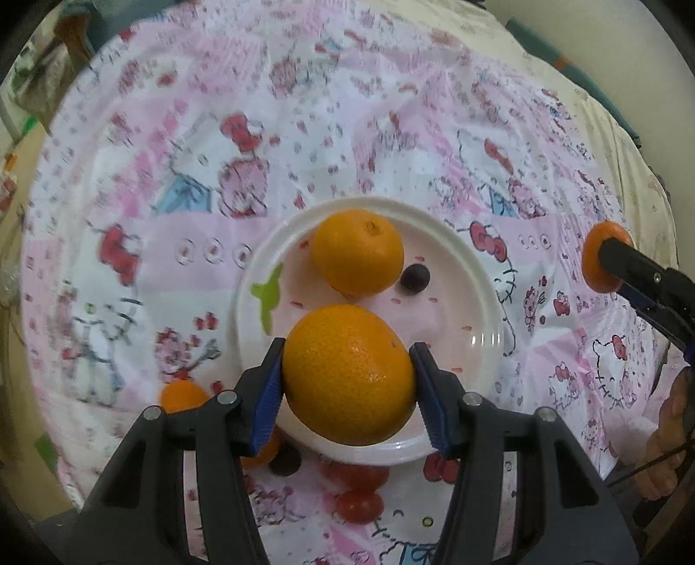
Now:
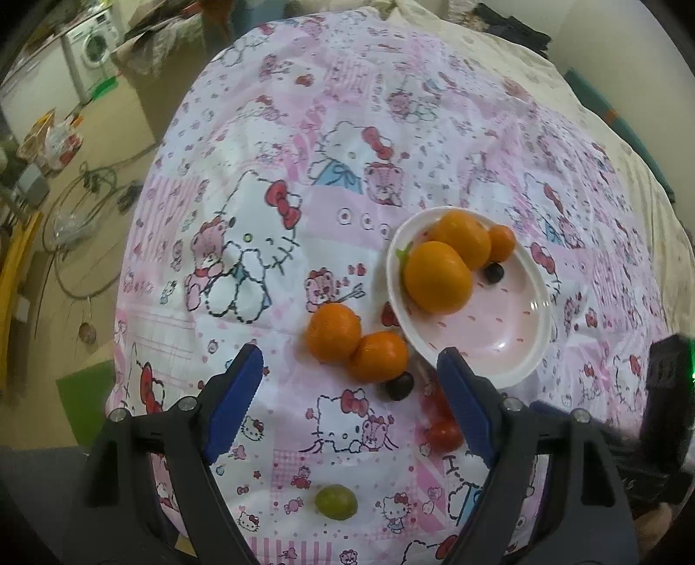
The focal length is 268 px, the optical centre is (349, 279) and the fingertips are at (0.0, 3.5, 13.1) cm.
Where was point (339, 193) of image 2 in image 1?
[181, 220]
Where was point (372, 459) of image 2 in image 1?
[276, 532]
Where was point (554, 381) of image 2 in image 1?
[513, 404]
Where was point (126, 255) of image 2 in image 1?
[26, 331]
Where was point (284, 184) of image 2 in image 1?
[119, 229]
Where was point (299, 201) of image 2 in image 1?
[139, 245]
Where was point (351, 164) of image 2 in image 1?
[200, 173]
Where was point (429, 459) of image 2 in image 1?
[346, 526]
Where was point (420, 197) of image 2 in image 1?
[296, 193]
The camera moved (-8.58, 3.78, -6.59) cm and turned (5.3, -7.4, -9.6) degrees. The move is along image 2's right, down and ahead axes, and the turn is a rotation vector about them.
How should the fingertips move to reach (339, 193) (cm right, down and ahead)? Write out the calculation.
Same point in image 1: (181, 220)
Lens distortion: too large to triangulate
Depth ~ 25.5 cm
Right of the camera ~ -0.9 cm
Down from the camera ~ -8.5 cm
From the fingertips = (right, down, depth) - fingertips = (-0.9, -8.5, 25.5) - (0.0, 3.5, 13.1) = (-0.9, -12.0, 12.4) cm
Would the fingertips close on that exact spot? no
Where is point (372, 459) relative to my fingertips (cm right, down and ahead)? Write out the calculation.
Same point in image 1: (276, 532)
Lens distortion: too large to triangulate
Depth ~ 17.7 cm
Right of the camera ~ 1.9 cm
Down from the camera ~ 14.3 cm
From the fingertips = (right, down, depth) - fingertips = (1.9, 14.3, 17.7) - (0.0, 3.5, 13.1) = (1.9, 10.8, 4.6) cm
Would the fingertips close on that exact spot? no
